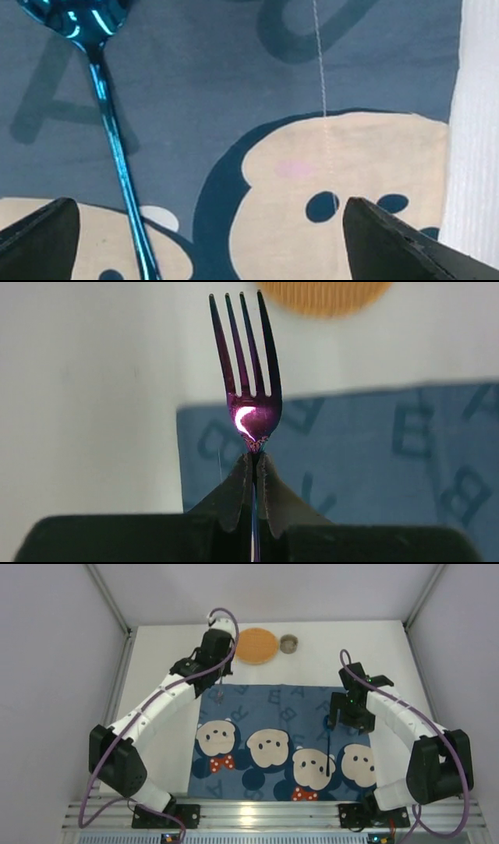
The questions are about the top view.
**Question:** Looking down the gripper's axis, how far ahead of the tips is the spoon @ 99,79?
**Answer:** Something like 5.8cm.

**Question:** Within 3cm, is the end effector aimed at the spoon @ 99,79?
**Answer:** No.

